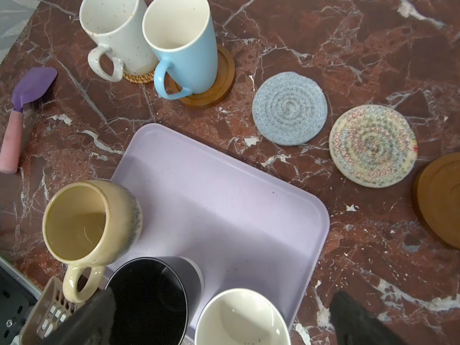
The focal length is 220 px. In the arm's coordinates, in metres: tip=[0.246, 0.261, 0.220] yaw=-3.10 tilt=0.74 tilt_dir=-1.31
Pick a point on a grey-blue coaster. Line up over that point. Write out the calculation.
Grey-blue coaster: at (288, 101)
Where the gripper would land: (247, 255)
Gap right in the picture ≈ 0.069 m
Gap up in the picture ≈ 0.202 m
Picture right, in the arm's axes = (cos(yaw), sin(yaw)) = (cos(-3.10), sin(-3.10)) = (-0.999, -0.042)
Picture up, in the arm's axes = (-sin(yaw), cos(yaw)) = (0.042, -0.999)
Move = gap right * picture right + gap up * picture up = 0.069 * (-0.999, -0.042) + 0.202 * (0.042, -0.999) = (-0.060, -0.205) m
Goal = tip + move = (0.246, 0.261) + (-0.060, -0.205) = (0.186, 0.056) m
Length of the move = sqrt((-0.060)^2 + (-0.205)^2) = 0.214 m
Lined up already (within 0.02 m)? 0.214 >= 0.02, so no
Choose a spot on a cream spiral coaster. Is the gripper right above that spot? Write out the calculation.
Cream spiral coaster: at (373, 144)
Where the gripper would land: (247, 255)
Gap right in the picture ≈ 0.172 m
Gap up in the picture ≈ 0.132 m
Picture right, in the arm's axes = (cos(yaw), sin(yaw)) = (cos(-3.10), sin(-3.10)) = (-0.999, -0.042)
Picture up, in the arm's axes = (-sin(yaw), cos(yaw)) = (0.042, -0.999)
Move = gap right * picture right + gap up * picture up = 0.172 * (-0.999, -0.042) + 0.132 * (0.042, -0.999) = (-0.166, -0.139) m
Goal = tip + move = (0.246, 0.261) + (-0.166, -0.139) = (0.080, 0.122) m
Length of the move = sqrt((-0.166)^2 + (-0.139)^2) = 0.217 m
Lined up (within 0.02 m)? 0.217 >= 0.02, so no
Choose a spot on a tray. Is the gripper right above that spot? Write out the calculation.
Tray: at (228, 217)
Where the gripper would land: (247, 255)
Gap right in the picture ≈ -0.025 m
Gap up in the picture ≈ 0.047 m
Picture right, in the arm's axes = (cos(yaw), sin(yaw)) = (cos(-3.10), sin(-3.10)) = (-0.999, -0.042)
Picture up, in the arm's axes = (-sin(yaw), cos(yaw)) = (0.042, -0.999)
Move = gap right * picture right + gap up * picture up = -0.025 * (-0.999, -0.042) + 0.047 * (0.042, -0.999) = (0.027, -0.046) m
Goal = tip + move = (0.246, 0.261) + (0.027, -0.046) = (0.273, 0.215) m
Length of the move = sqrt(0.027^2 + (-0.046)^2) = 0.053 m
Lined up (within 0.02 m)? 0.053 >= 0.02, so no
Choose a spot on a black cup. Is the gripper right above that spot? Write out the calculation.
Black cup: at (156, 286)
Where the gripper would land: (247, 255)
Gap right in the picture ≈ -0.121 m
Gap up in the picture ≈ -0.036 m
Picture right, in the arm's axes = (cos(yaw), sin(yaw)) = (cos(-3.10), sin(-3.10)) = (-0.999, -0.042)
Picture up, in the arm's axes = (-sin(yaw), cos(yaw)) = (0.042, -0.999)
Move = gap right * picture right + gap up * picture up = -0.121 * (-0.999, -0.042) + (-0.036) * (0.042, -0.999) = (0.119, 0.041) m
Goal = tip + move = (0.246, 0.261) + (0.119, 0.041) = (0.365, 0.302) m
Length of the move = sqrt(0.119^2 + 0.041^2) = 0.126 m
Lined up (within 0.02 m)? 0.126 >= 0.02, so no
